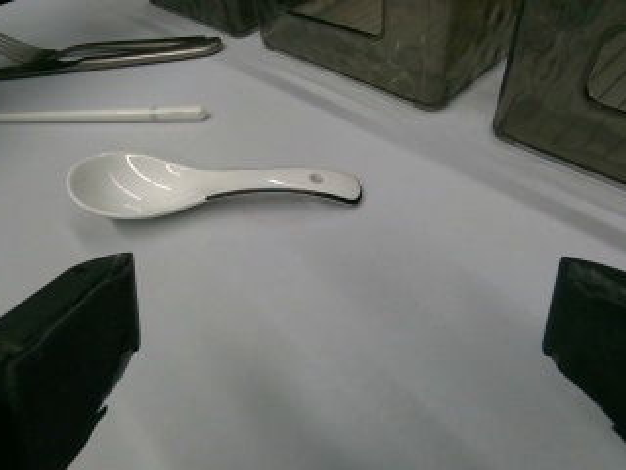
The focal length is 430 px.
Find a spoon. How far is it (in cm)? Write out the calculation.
Location: (126, 185)
Opposite edges: (67, 186), (358, 186)
Size in pixels = 358 - 67 = 291 px
Real size ≈ 13.2 cm
Depth = focal length × real size / size in pixels = 430 × 13.2 / 291 = 19.5 cm
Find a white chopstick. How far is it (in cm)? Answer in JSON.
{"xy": [175, 112], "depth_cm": 25.6}
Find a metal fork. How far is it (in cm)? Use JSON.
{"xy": [18, 51], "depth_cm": 35.5}
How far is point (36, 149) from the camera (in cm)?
26.2
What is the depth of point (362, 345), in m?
0.145
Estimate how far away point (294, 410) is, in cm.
13.4
